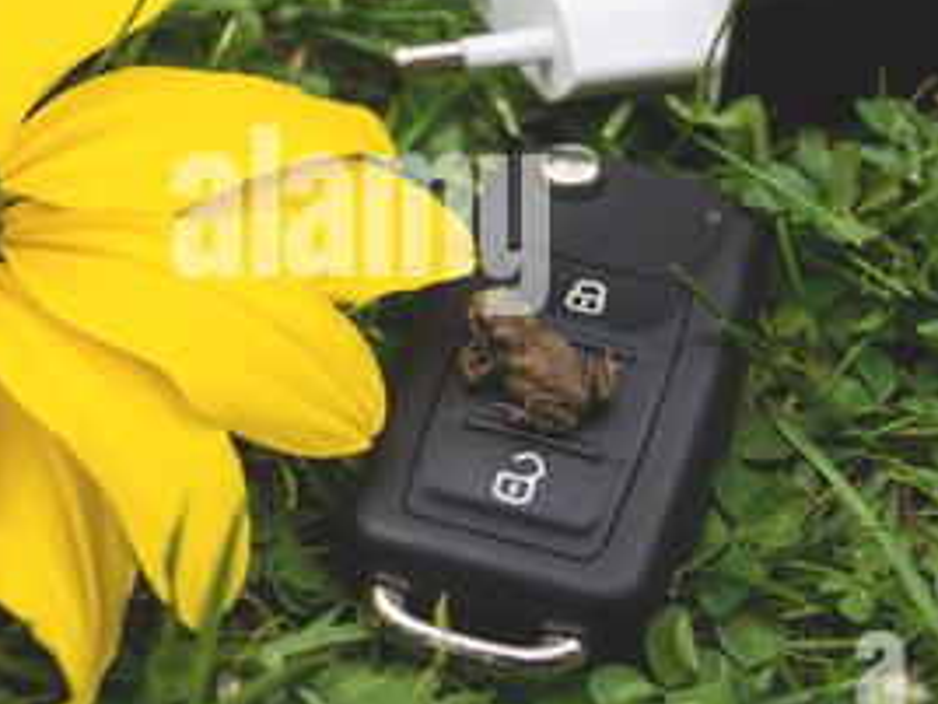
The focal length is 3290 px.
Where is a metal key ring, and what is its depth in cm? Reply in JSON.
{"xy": [470, 642], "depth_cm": 35.0}
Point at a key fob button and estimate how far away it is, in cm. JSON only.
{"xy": [519, 485], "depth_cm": 35.4}
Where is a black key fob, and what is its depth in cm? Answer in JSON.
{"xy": [561, 425], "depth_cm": 35.8}
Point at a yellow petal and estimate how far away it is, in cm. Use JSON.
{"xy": [176, 138], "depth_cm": 36.3}
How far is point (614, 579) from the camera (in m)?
0.347
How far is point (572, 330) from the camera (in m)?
0.370
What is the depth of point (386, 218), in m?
0.361
